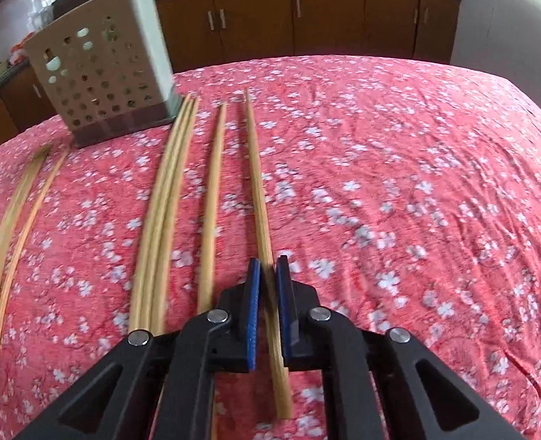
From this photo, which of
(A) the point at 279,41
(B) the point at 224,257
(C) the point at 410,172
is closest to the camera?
(B) the point at 224,257

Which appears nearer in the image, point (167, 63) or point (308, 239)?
point (308, 239)

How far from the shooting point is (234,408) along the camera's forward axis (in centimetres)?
9.3

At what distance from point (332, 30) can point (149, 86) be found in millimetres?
1325

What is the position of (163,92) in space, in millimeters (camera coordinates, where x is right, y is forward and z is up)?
(-99, 202, 116)

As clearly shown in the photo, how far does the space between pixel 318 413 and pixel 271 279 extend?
0.071 metres

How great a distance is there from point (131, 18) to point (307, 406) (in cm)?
27.2

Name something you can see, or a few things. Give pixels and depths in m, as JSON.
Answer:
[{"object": "lone chopstick", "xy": [214, 197], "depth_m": 0.160}, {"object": "single chopstick", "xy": [259, 185], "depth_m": 0.164}, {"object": "perforated utensil holder", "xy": [102, 73], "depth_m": 0.165}]

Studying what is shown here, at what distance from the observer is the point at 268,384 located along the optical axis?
10.0 cm

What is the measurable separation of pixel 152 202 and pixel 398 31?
5.384 feet

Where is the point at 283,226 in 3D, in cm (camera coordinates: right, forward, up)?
(0.8, 14.8, -0.4)

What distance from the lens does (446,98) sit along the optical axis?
0.772 ft

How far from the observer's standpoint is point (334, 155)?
18.2cm

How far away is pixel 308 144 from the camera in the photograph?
19.0 cm

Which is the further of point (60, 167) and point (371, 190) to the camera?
point (60, 167)

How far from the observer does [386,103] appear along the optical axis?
224 mm

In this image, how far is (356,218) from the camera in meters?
0.146

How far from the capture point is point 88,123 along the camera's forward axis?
7.99 inches
